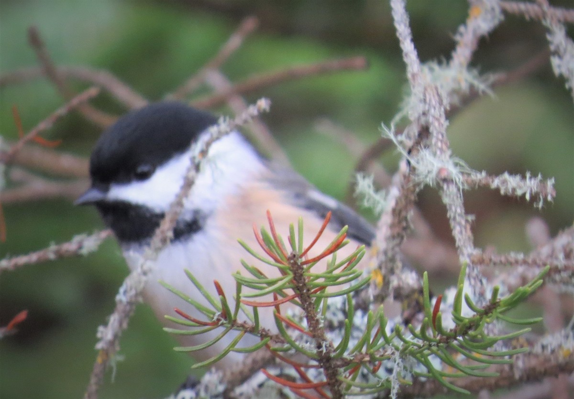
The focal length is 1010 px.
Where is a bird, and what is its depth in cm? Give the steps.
Location: (206, 211)
Endpoints: (92, 154), (365, 268)
Apparent size = √((365 - 92)² + (268 - 154)²) = 296 px
Physical size ≈ 5.2 cm
Distance from the camera = focal length × physical size / apparent size = 1010 × 5.2 / 296 = 17.7 cm
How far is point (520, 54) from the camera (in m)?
0.257
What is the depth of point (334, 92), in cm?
26.0
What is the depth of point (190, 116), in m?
0.181
